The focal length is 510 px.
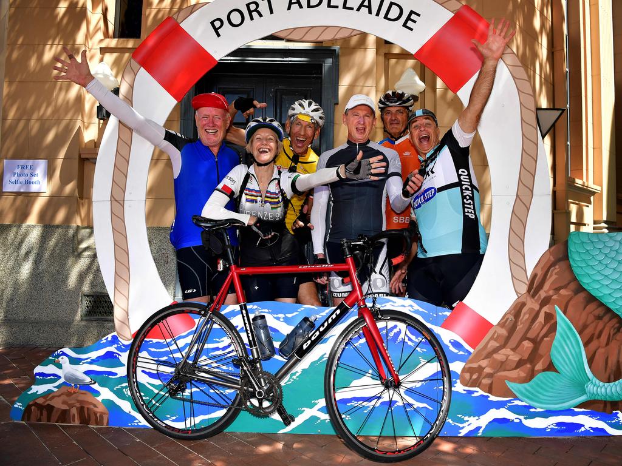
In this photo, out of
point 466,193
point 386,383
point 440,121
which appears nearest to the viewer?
point 386,383

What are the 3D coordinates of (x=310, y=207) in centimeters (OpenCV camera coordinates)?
(-1, -18, 357)

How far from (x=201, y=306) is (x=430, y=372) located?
1.37 meters

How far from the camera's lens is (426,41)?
3145 millimetres

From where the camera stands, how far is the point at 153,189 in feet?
19.9

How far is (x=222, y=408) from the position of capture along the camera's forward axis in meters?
2.96

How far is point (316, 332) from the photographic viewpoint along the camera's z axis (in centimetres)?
280

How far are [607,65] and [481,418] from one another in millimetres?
7374

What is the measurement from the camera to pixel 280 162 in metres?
3.79

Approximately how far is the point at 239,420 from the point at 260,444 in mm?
221

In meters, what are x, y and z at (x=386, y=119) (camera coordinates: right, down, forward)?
(0.57, -0.86, 3.87)

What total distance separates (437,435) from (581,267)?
131cm

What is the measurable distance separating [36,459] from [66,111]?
4.51 m

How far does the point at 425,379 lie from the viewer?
2.95 metres

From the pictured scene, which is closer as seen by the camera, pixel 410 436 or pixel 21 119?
pixel 410 436

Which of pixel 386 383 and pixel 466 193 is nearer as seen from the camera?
pixel 386 383

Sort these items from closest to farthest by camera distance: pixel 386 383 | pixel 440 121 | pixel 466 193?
pixel 386 383 → pixel 466 193 → pixel 440 121

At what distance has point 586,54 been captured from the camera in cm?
767

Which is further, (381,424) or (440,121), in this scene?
(440,121)

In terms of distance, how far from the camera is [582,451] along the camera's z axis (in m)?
2.85

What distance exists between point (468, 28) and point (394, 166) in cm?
93

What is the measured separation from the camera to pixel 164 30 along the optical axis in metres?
3.25

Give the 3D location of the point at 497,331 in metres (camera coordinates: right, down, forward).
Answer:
(1.11, 0.59, 3.04)
